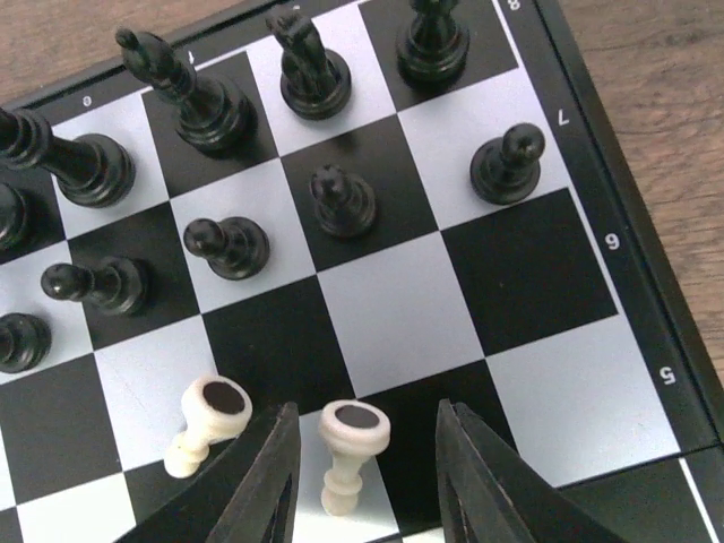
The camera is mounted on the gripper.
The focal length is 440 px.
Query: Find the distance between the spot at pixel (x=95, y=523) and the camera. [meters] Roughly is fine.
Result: Approximately 0.11 meters.
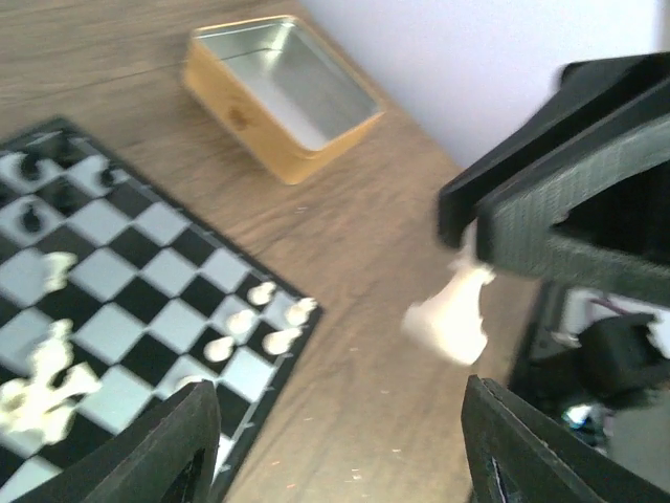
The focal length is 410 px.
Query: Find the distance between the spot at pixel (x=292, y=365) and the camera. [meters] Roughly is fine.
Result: Approximately 0.34 meters.
